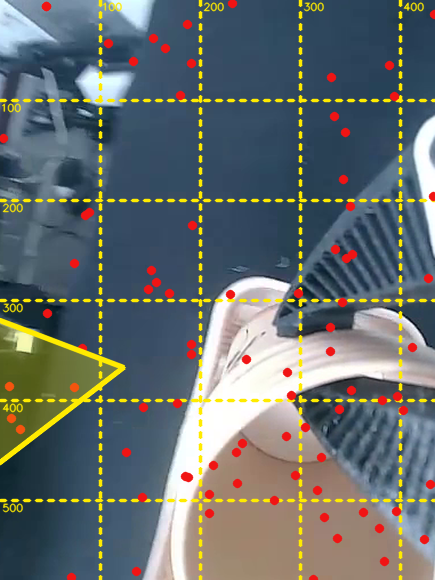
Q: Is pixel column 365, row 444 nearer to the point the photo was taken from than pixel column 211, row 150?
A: Yes.
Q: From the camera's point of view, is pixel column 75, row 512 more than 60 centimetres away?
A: No.
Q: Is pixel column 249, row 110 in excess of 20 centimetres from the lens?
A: Yes.
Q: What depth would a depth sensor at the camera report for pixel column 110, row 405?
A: I'd estimate 41 centimetres.
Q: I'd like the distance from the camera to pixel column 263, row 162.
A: Looks like 38 centimetres.
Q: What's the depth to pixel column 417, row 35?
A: It's about 34 centimetres away.
